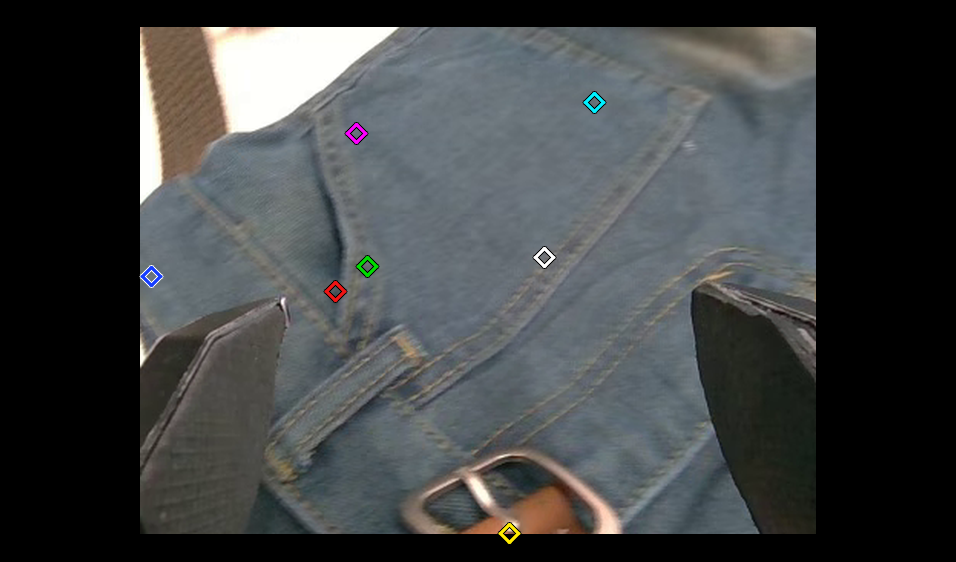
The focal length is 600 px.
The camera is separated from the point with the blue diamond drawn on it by 225 mm.
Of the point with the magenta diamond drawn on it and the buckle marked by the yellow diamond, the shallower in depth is the buckle marked by the yellow diamond.
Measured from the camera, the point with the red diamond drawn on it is 208 mm away.
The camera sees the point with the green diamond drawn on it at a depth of 209 mm.
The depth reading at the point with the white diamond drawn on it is 215 mm.
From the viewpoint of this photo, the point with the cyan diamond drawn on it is 265 mm away.
